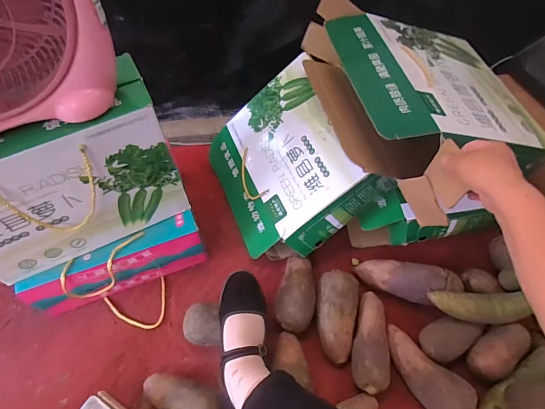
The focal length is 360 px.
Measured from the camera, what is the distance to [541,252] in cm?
32.6

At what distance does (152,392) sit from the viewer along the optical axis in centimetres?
65.3

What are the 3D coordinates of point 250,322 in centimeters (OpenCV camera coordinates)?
(-3.9, 20.6, 63.9)

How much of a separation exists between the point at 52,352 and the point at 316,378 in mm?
523

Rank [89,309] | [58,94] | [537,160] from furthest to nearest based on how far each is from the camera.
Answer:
[89,309]
[537,160]
[58,94]

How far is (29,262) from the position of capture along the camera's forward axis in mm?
638

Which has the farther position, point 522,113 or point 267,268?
point 267,268

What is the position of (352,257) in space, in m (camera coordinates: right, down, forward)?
(0.183, 0.122, 0.832)

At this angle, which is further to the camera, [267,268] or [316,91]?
[267,268]

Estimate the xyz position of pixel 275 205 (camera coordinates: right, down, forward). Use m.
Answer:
(0.006, 0.003, 0.777)

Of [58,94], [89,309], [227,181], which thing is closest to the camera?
[58,94]

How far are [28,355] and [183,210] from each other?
0.416 meters

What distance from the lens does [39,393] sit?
686 mm

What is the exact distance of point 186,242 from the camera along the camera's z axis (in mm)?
714

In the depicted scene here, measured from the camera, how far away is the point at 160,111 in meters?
0.952

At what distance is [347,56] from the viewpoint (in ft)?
2.104

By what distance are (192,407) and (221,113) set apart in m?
0.725

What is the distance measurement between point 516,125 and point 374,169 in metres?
0.252

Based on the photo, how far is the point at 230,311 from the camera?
64.8 centimetres

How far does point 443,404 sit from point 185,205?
0.582 metres

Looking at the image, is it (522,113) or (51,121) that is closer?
(51,121)

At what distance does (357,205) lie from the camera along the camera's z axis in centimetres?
72.9

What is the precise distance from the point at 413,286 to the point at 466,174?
34.3cm
